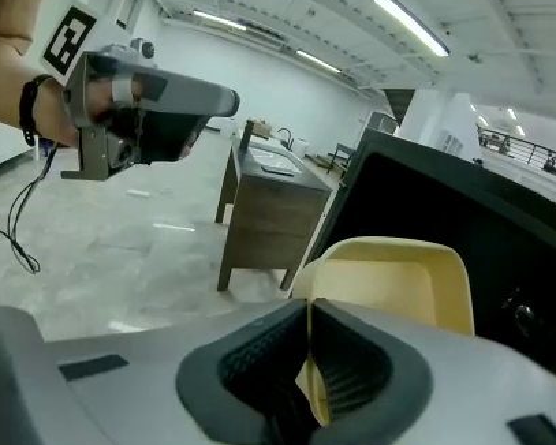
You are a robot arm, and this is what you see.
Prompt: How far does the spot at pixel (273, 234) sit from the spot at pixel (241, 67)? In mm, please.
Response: 5323 millimeters or so.

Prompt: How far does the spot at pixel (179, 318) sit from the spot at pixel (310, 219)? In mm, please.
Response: 865 millimeters or so.

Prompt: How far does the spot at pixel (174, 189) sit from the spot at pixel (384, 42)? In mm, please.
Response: 3550 millimeters or so.

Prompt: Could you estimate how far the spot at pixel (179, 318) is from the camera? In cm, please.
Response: Looks like 101.8 centimeters.

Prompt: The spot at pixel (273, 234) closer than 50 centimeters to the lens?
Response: No.

